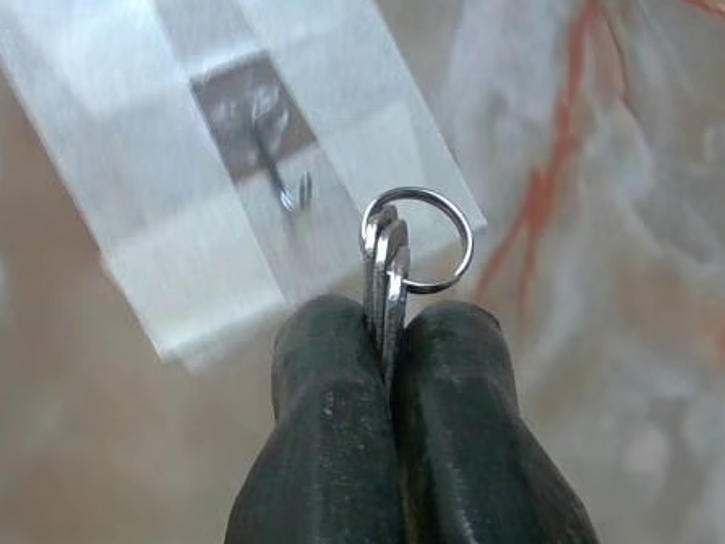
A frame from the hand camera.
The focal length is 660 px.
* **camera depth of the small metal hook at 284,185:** 6.3 inches
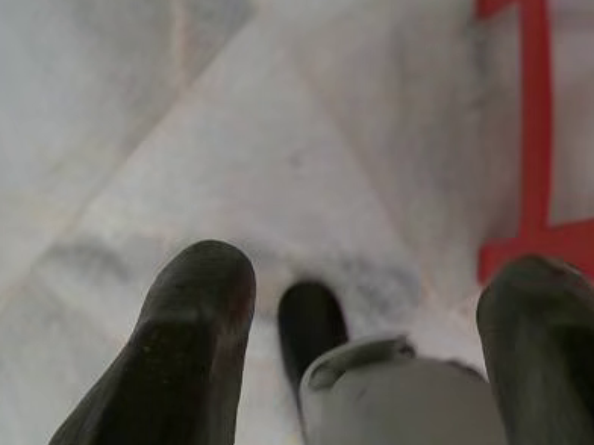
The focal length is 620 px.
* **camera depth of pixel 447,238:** 25.2 inches
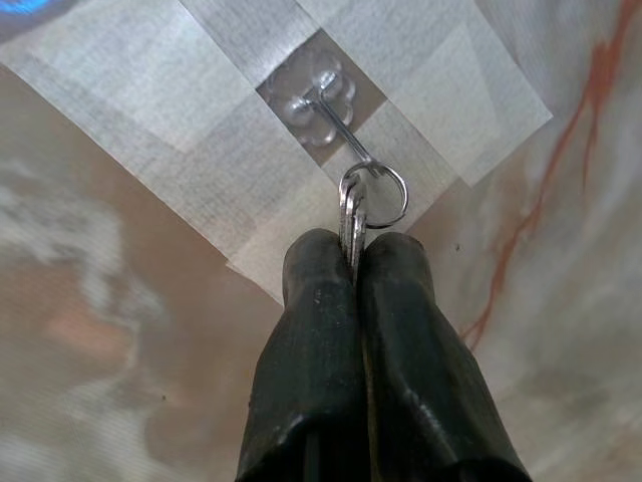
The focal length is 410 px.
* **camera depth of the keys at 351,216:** 4.1 inches
